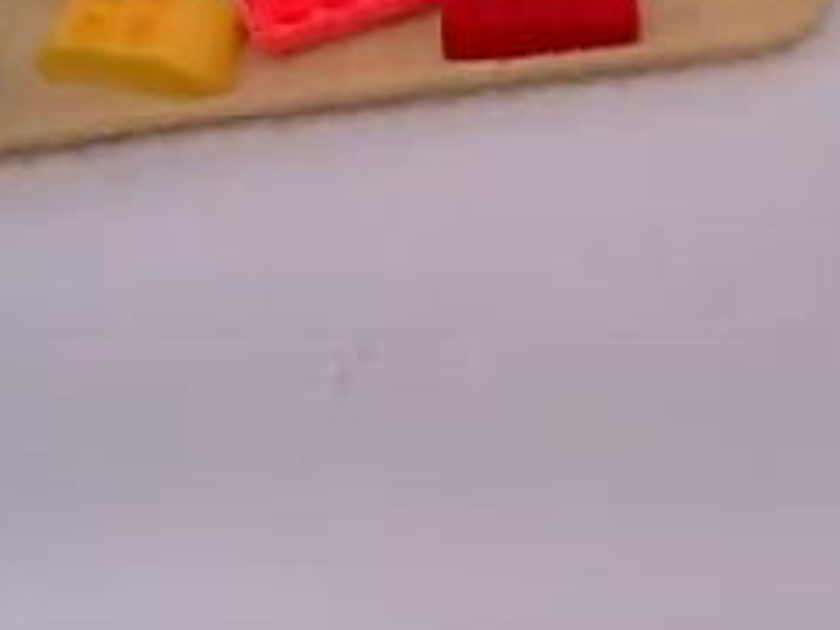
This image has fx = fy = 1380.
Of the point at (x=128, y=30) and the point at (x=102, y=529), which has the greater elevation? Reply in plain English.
The point at (x=128, y=30) is higher.
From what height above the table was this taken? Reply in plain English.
The camera is at 35.1 cm.
